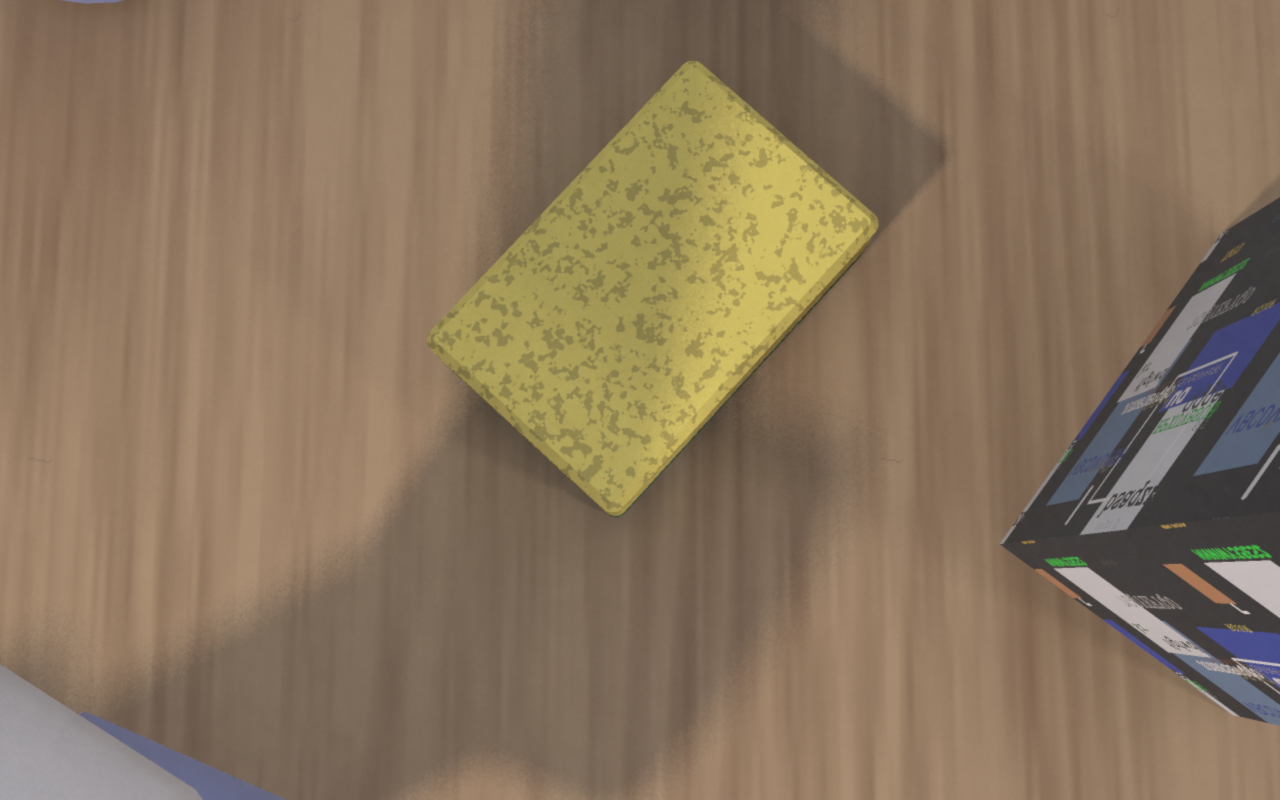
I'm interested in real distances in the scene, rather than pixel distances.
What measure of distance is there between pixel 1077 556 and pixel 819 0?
0.483 ft

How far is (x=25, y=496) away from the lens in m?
0.317

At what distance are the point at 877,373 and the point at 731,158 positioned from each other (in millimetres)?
61

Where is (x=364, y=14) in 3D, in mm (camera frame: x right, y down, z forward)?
(-67, -93, 332)

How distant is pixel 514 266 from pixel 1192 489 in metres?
0.148

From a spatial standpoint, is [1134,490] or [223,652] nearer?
[1134,490]

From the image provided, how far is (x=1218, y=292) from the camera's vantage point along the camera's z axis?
282 millimetres

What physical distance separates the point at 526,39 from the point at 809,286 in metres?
0.096

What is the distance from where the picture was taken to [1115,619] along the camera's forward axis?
299 mm

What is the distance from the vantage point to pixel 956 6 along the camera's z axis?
1.081ft

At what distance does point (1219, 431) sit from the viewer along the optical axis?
0.216 m

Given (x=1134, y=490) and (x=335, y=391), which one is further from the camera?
(x=335, y=391)

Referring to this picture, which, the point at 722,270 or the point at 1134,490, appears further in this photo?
the point at 722,270

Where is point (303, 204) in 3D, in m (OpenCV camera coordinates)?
(-0.080, -0.046, 0.325)

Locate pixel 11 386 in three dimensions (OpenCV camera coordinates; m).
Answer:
(-0.147, -0.003, 0.321)

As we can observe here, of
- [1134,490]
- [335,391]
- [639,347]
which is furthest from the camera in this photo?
[335,391]

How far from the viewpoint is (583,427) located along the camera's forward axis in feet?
0.956

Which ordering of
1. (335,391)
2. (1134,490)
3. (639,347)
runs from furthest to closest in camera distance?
(335,391)
(639,347)
(1134,490)

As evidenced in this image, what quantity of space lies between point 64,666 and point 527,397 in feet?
0.409

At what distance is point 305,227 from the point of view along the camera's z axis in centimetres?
32.5

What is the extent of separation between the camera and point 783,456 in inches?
12.43

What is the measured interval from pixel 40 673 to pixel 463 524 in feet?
0.333

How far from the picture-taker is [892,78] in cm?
32.7
